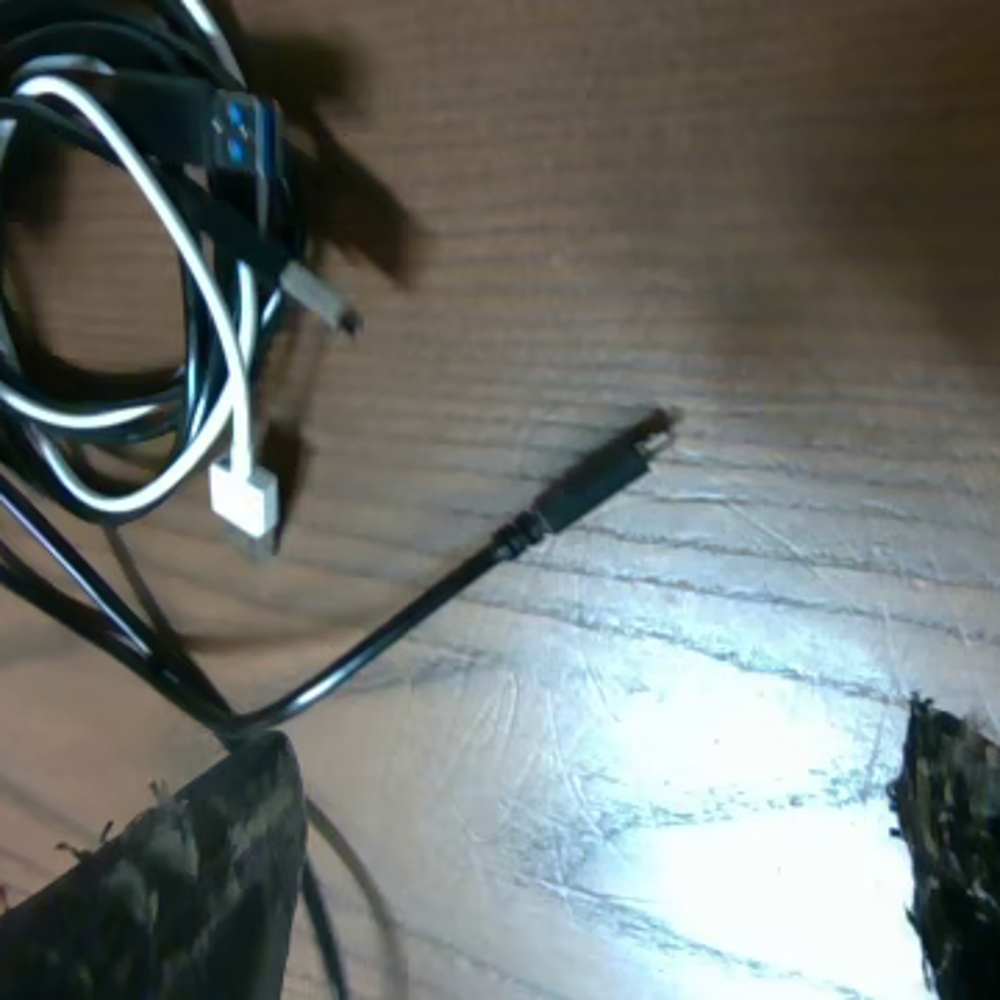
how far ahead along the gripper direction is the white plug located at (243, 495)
approximately 102 mm
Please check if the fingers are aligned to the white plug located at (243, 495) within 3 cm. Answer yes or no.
no
